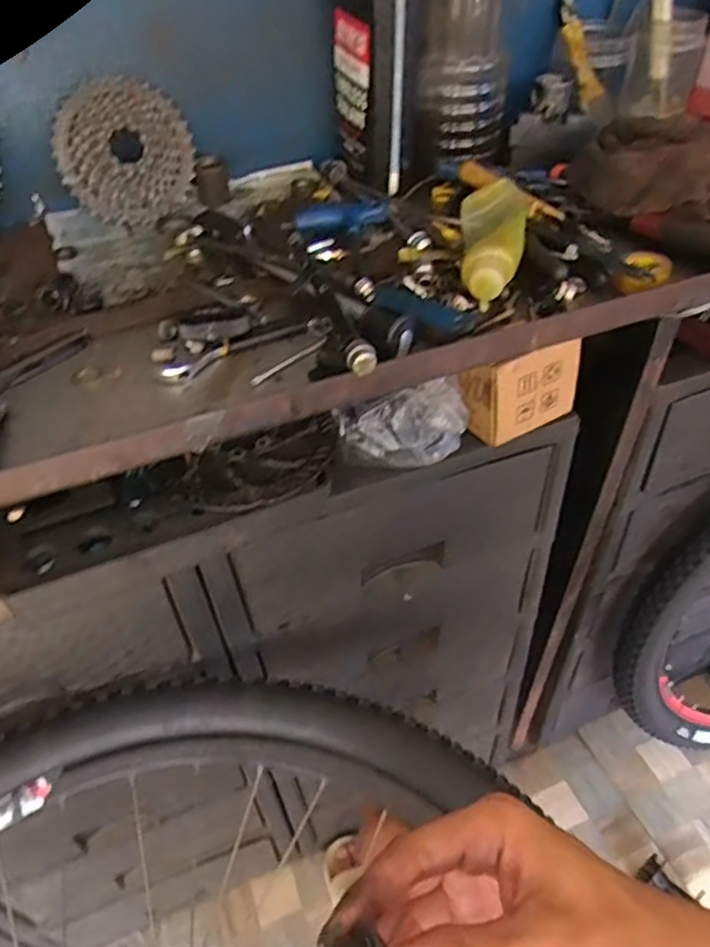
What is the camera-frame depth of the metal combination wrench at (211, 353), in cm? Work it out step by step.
Edges: (157, 371), (325, 326)
True size across the view ≈ 13.1 cm
Apparent size = √((325 − 157)² + (371 − 326)²) = 174 px
Focal length ≈ 650 px
Distance from the camera = focal length × true size / apparent size = 650 × 13.1 / 174 = 48.9 cm
